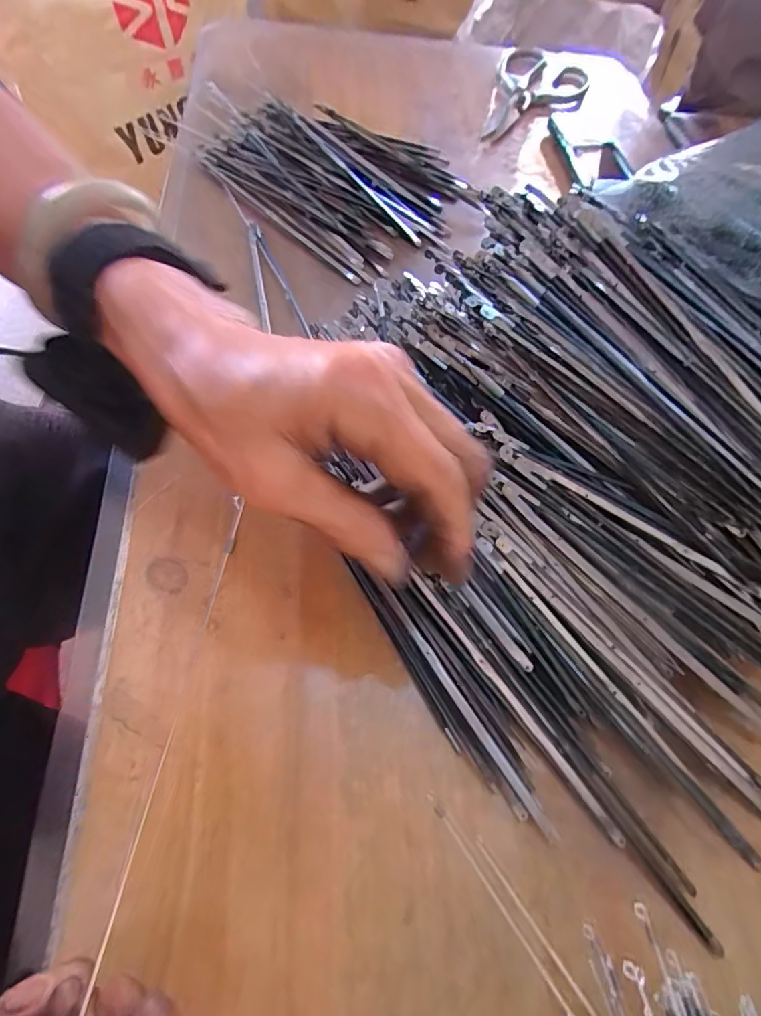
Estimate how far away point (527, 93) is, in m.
0.507
